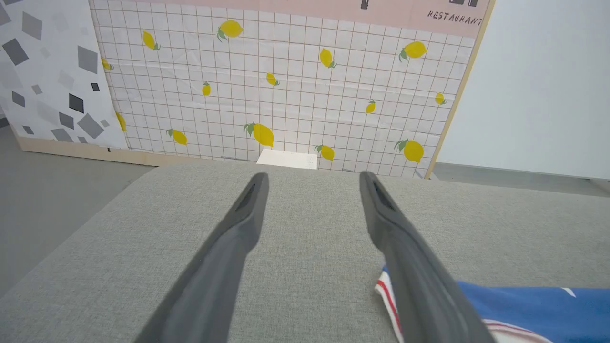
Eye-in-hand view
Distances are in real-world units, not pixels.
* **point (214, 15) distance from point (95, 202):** 72.2 cm
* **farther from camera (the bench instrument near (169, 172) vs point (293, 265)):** No bench instrument visible
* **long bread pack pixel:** No long bread pack in this image
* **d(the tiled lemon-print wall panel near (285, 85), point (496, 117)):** 86.6 cm
